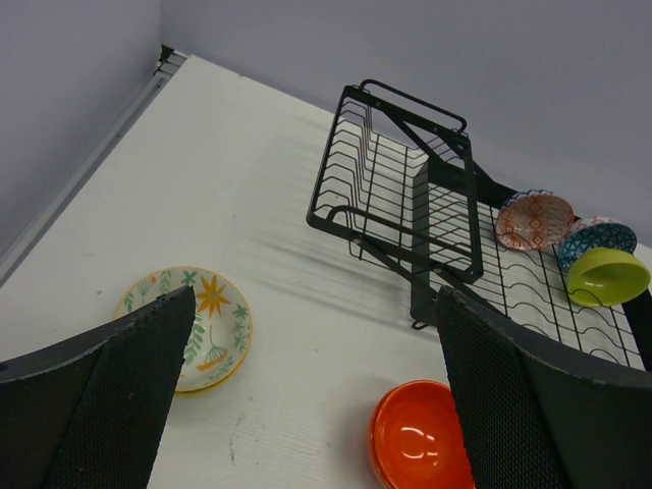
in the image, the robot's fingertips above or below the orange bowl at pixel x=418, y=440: Above
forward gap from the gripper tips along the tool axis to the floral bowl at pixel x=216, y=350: 107 millimetres
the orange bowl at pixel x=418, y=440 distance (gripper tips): 325 millimetres
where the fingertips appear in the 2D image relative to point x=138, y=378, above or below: Above
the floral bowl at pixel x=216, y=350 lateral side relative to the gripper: Left
